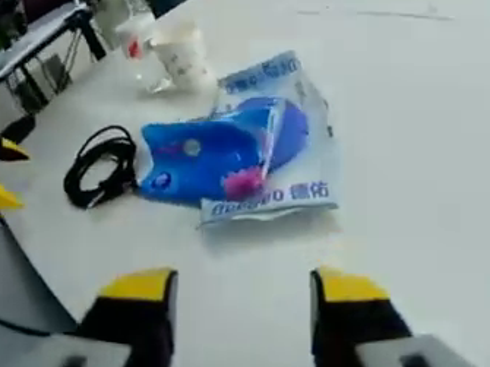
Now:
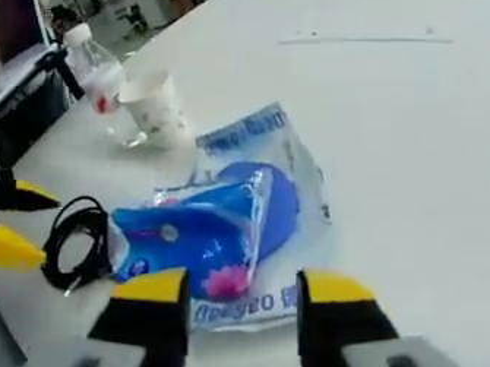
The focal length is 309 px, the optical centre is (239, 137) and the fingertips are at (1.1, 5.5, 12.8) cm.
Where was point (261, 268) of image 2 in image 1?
[273, 174]
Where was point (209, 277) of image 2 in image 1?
[228, 177]
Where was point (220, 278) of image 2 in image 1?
[237, 177]
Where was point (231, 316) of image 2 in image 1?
[246, 207]
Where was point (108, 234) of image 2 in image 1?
[135, 153]
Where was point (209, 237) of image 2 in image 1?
[229, 150]
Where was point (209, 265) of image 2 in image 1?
[228, 169]
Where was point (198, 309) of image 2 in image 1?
[215, 206]
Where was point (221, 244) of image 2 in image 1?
[240, 155]
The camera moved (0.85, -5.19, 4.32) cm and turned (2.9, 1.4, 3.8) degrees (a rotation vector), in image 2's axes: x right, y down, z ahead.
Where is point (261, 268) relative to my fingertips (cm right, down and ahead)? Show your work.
Match in image 1: (273, 174)
Lens distortion: too large to triangulate
Estimated depth: about 21.1 cm
Right of the camera: about 1.6 cm
Down from the camera: about 9.6 cm
From the fingertips = (right, down, depth) - fingertips = (1.6, 9.6, 21.1) - (1.1, 5.5, 12.8) = (0.5, 4.1, 8.3) cm
Is that point where the fingertips would close? no
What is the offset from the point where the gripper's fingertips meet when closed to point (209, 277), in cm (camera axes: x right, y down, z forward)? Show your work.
Match in image 1: (228, 177)
Lens distortion: too large to triangulate
Estimated depth: about 19.8 cm
Right of the camera: about -2.1 cm
Down from the camera: about 9.7 cm
From the fingertips = (right, down, depth) - fingertips = (-2.1, 9.7, 19.8) - (1.1, 5.5, 12.8) = (-3.2, 4.2, 7.0) cm
Is that point where the fingertips would close? no
